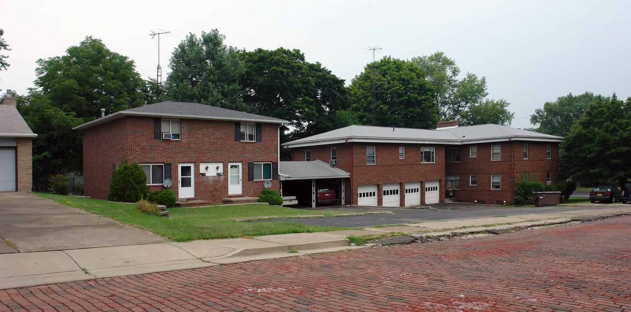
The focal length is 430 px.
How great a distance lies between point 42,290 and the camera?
6379 millimetres

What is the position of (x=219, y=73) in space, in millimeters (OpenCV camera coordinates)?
(-9362, -8060, 42062)

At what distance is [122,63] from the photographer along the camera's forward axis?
3841cm

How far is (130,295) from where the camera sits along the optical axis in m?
6.21

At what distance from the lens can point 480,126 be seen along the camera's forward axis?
43594 mm

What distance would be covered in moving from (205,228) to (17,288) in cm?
626

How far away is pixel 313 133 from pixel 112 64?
22332 mm

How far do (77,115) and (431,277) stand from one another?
120ft

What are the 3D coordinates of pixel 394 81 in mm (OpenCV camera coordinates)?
(10908, -10195, 59031)

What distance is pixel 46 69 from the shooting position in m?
39.2

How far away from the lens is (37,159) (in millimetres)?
34438

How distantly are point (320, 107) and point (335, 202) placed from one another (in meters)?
20.0

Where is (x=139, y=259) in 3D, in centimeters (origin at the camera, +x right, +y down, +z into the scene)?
(-350, 207, 855)

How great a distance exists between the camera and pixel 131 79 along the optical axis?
127 ft

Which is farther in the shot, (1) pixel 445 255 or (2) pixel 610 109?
(2) pixel 610 109

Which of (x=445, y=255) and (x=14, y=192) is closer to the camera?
(x=445, y=255)

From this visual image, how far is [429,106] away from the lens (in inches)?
2392

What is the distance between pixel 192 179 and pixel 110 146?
5.17m

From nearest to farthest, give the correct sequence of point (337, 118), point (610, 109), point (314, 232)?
point (314, 232), point (610, 109), point (337, 118)

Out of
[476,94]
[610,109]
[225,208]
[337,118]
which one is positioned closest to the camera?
[225,208]

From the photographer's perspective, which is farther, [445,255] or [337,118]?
[337,118]

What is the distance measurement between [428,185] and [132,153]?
85.0 feet

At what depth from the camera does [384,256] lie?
9930 millimetres
